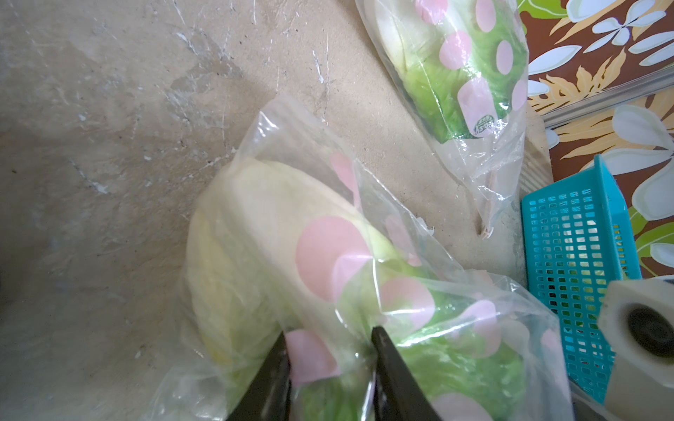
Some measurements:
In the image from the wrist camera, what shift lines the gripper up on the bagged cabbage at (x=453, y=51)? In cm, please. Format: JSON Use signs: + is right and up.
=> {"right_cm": 9.6, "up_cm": 10.8}
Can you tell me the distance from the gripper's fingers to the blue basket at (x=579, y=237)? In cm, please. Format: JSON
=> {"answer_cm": 41.3}
